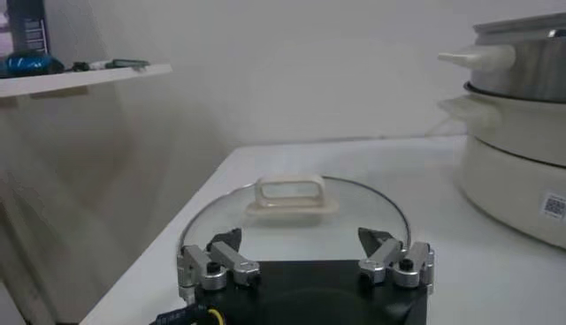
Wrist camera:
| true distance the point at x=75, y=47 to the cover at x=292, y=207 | 68.5 centimetres |
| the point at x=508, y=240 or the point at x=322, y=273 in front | The point at x=322, y=273 |
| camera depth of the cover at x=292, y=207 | 36.2 centimetres |
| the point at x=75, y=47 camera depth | 68.1 centimetres |
